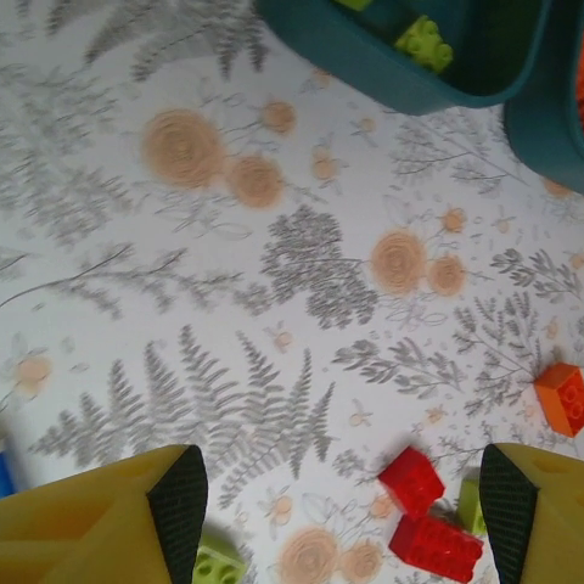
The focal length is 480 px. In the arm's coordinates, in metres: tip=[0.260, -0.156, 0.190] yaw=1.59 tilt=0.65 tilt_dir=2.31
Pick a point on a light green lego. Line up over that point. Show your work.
Light green lego: pixel (469, 510)
Where the gripper would land: (175, 349)
Gap right in the image ≈ 0.193 m
Gap up in the image ≈ -0.133 m
Image right, in the arm's axes = (cos(yaw), sin(yaw)) = (cos(1.59), sin(1.59)) = (-0.019, 1.000)
Image up, in the arm's axes = (-sin(yaw), cos(yaw)) = (-1.000, -0.019)
Move = gap right × image right + gap up × image up = 0.193 × (-0.019, 1.000) + (-0.133) × (-1.000, -0.019) = (0.129, 0.196) m
Goal = tip + move = (0.260, -0.156) + (0.129, 0.196) = (0.389, 0.040) m
Distance to move = √(0.129² + 0.196²) = 0.235 m
Lined up to begin with (within 0.02 m)? 0.235 ≥ 0.02, so no
